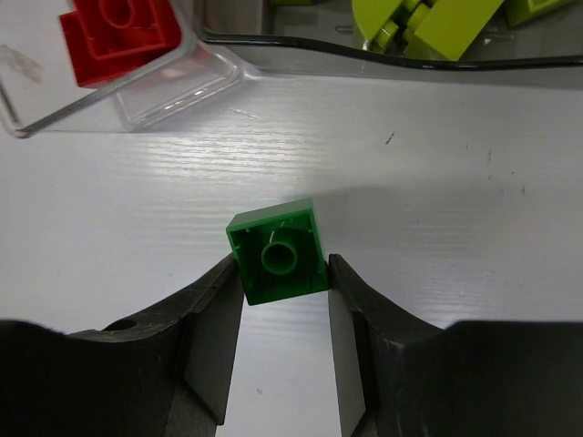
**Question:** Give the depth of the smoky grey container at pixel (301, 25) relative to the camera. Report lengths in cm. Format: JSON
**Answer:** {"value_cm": 16.9}

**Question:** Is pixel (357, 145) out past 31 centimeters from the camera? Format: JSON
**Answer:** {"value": false}

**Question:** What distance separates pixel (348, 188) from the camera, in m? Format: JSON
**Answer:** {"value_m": 0.180}

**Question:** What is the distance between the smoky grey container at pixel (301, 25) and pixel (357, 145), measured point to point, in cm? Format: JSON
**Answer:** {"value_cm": 6.3}

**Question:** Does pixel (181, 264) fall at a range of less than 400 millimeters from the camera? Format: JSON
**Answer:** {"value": true}

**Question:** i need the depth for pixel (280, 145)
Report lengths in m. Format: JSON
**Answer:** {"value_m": 0.181}

